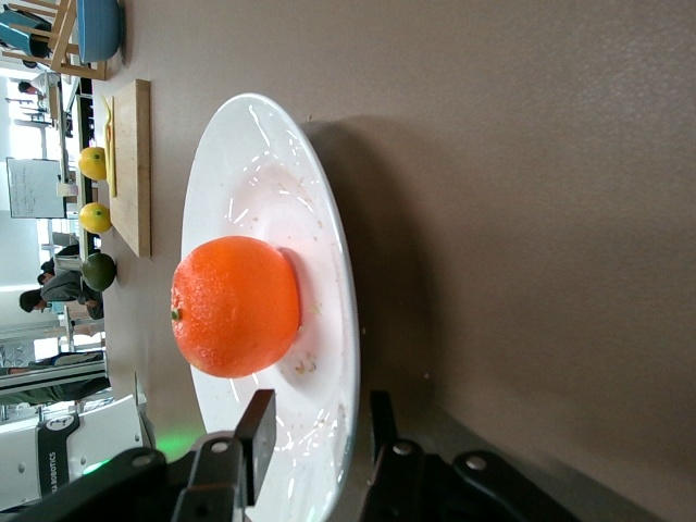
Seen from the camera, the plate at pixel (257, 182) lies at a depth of 24.5 cm.
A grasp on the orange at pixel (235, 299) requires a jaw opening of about 6.3 cm.
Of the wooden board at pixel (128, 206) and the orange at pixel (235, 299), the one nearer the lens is the orange.
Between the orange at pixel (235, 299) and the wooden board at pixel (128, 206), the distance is 53.3 cm.
